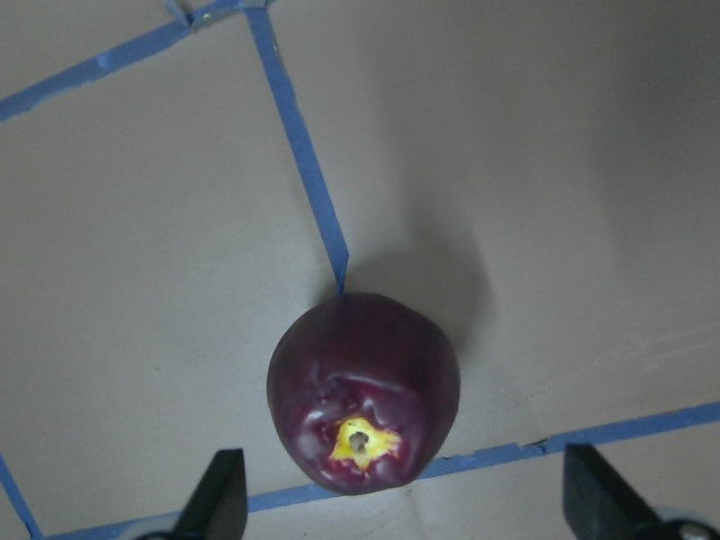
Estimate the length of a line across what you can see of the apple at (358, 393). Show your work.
Physical span ≈ 7.7 cm
Opposite edges: (274, 351), (446, 437)
Apparent span = √((446 − 274)² + (437 − 351)²) = 192 px
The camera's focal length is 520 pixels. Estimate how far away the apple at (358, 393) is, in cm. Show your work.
Distance = focal length × physical span / apparent span = 520 × 7.7 / 192 = 20.9 cm
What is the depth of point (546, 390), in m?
0.246
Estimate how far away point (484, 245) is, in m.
0.235
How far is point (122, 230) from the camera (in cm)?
26.2
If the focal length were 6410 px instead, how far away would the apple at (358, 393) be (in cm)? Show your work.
Distance = focal length × physical span / apparent span = 6410 × 7.7 / 192 = 257.1 cm
